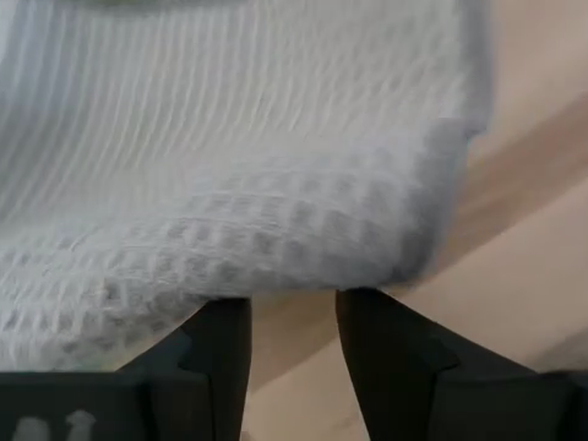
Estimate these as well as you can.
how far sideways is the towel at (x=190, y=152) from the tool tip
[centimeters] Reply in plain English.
Around 3.9 cm left.
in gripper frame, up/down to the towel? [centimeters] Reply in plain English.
A correction of 2.5 cm up.
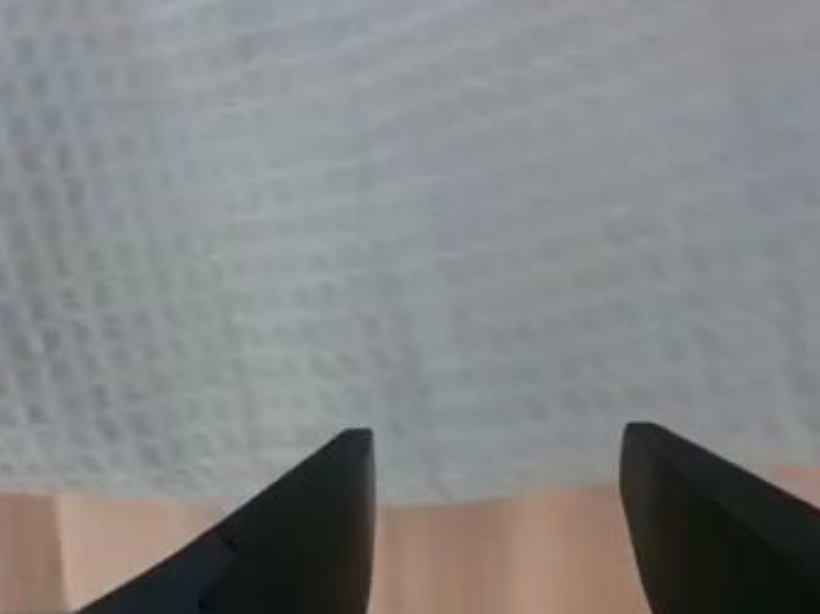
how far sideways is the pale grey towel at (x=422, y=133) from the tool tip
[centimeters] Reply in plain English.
Around 1.0 cm left.
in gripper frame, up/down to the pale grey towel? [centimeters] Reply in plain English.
A correction of 3.6 cm up.
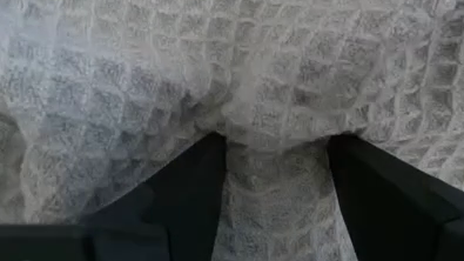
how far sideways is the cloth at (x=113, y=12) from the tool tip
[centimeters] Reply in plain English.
Around 4.3 cm left.
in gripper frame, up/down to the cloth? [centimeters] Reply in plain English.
A correction of 3.8 cm up.
